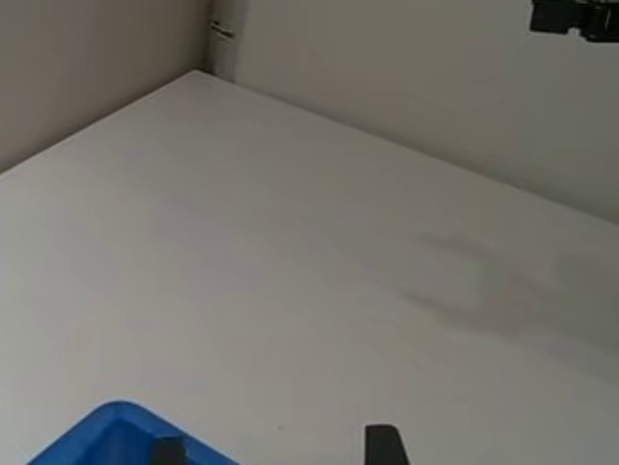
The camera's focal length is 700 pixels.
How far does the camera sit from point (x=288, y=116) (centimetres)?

around 75.2 cm

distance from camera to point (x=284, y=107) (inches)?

around 30.2 in

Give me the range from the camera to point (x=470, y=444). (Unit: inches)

around 16.7 in

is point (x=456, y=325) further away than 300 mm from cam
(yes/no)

yes

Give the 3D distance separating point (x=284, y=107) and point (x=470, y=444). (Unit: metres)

around 0.450 m

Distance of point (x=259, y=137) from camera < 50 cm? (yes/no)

no

